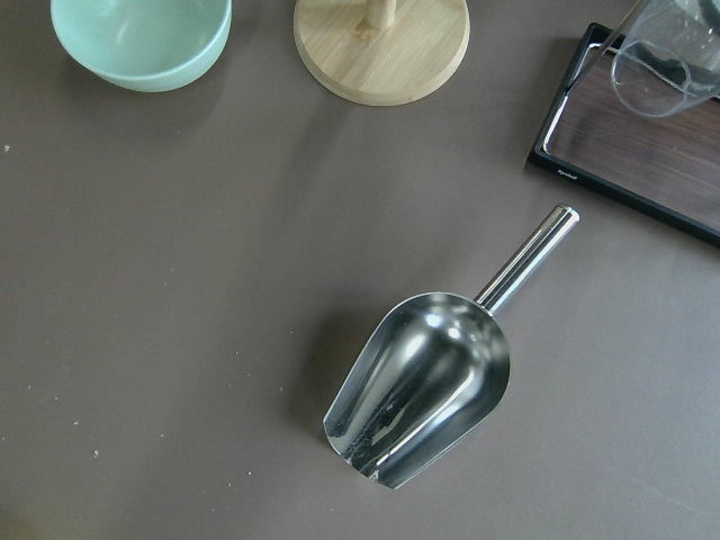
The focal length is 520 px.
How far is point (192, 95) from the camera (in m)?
0.435
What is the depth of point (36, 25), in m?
0.446
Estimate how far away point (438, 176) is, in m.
0.425
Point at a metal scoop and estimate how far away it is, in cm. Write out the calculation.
Position in the image: (429, 376)
Opposite edges: (419, 295), (507, 382)
Apparent size = sqrt((507 - 419)**2 + (382 - 295)**2) = 124 px
True size ~ 8.3 cm
Distance = focal length * true size / apparent size = 520 * 8.3 / 124 = 34.8 cm
